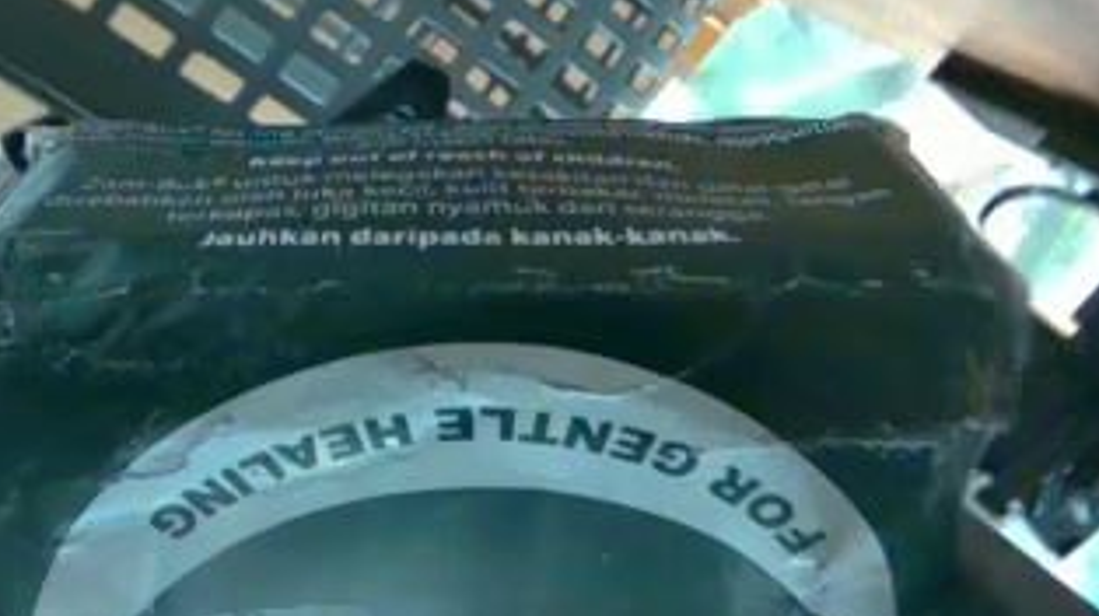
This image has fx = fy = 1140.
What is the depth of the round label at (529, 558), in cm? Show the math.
Actual span ≈ 5.1 cm
Edge pixels: (54, 557), (884, 560)
Apparent span = √((884 - 54)² + (560 - 557)²) = 830 px
Distance from the camera = focal length · actual span / apparent span = 1140 · 5.1 / 830 = 7.0 cm
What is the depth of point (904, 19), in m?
0.66
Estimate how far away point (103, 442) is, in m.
0.07
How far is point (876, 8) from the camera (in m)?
0.68
